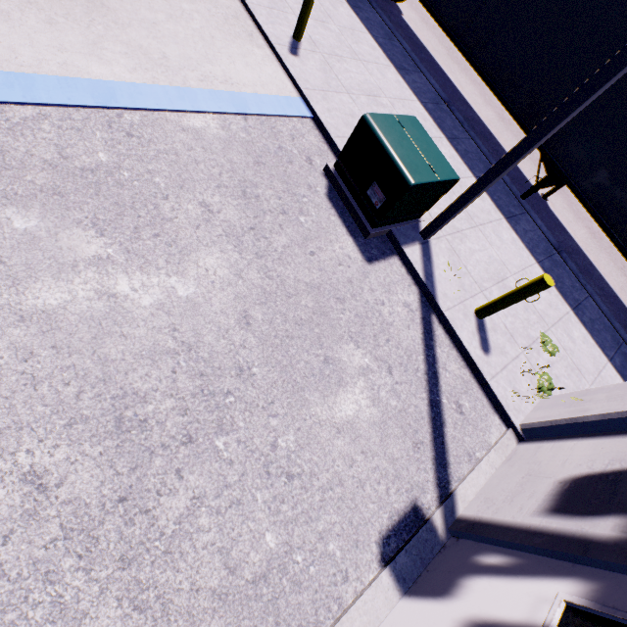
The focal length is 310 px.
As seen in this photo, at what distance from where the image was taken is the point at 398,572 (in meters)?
3.22

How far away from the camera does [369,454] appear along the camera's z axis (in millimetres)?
3691

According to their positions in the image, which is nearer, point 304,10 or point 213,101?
point 213,101

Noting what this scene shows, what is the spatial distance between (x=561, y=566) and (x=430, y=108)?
30.8 feet

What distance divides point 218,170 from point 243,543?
14.9 feet

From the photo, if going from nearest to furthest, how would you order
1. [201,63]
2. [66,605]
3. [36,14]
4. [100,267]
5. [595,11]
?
1. [66,605]
2. [100,267]
3. [36,14]
4. [201,63]
5. [595,11]

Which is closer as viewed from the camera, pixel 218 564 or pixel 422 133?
pixel 218 564

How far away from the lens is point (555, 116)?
3.76 m

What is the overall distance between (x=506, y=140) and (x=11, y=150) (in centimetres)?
1249

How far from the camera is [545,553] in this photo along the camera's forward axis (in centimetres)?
274

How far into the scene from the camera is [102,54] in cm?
447

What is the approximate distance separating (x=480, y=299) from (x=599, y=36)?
585 cm

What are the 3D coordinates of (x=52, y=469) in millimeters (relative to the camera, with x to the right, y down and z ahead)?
(-2095, 1254, 2516)

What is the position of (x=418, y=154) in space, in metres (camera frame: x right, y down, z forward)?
(1.61, -2.43, 4.78)

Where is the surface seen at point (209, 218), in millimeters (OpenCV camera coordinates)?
(-1372, -1243, 4121)

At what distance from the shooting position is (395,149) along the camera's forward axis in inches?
179

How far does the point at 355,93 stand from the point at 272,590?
8.43m

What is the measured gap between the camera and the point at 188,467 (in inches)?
114

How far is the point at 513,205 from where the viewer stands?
7.86m

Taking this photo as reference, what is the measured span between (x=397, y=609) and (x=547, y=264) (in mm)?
7455

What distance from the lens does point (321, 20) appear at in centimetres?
769

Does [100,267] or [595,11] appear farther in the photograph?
[595,11]

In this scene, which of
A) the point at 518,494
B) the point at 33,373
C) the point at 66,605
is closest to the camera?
the point at 66,605
